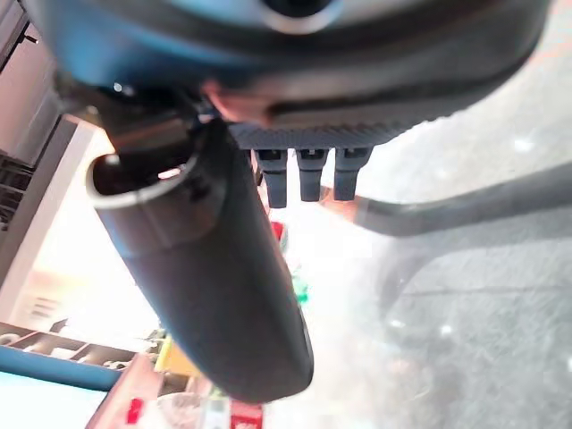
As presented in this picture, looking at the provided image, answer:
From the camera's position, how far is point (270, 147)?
78 millimetres

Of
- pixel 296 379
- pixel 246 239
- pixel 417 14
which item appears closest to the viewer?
pixel 417 14

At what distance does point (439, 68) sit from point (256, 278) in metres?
0.06

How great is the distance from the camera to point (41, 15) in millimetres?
42

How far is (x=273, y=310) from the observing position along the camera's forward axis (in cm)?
7.1

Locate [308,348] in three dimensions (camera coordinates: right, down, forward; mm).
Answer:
(8, 43, 93)

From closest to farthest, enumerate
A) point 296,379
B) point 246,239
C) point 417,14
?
point 417,14, point 246,239, point 296,379

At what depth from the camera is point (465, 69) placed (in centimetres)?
4.6

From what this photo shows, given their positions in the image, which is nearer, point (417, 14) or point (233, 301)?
point (417, 14)

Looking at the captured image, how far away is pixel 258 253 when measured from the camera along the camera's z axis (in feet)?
0.21

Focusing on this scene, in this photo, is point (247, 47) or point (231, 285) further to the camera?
point (231, 285)

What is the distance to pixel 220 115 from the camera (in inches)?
2.02

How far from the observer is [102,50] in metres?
0.04

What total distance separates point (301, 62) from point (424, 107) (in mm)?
25

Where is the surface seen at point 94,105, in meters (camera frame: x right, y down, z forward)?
(-0.034, -0.021, 0.047)

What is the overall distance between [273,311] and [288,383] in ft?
0.10

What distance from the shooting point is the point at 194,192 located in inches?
1.92

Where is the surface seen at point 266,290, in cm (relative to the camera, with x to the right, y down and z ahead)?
(-0.5, 1.7, 6.8)

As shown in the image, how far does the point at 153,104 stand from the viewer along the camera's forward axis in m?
0.05

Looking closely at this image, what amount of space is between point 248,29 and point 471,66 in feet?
0.12

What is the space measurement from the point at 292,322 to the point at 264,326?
1.1 centimetres
